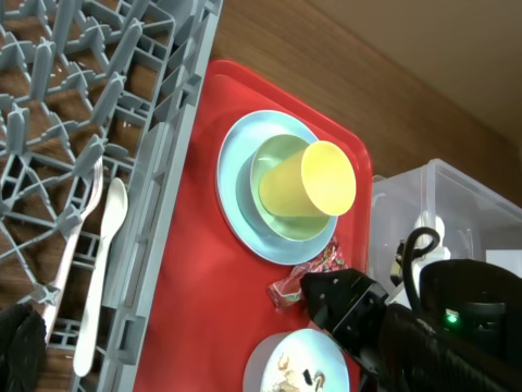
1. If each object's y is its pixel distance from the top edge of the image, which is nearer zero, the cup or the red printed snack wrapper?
The cup
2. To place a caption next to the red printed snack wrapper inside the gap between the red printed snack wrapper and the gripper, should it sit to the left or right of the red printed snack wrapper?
Left
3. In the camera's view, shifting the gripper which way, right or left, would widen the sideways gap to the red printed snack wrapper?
Left
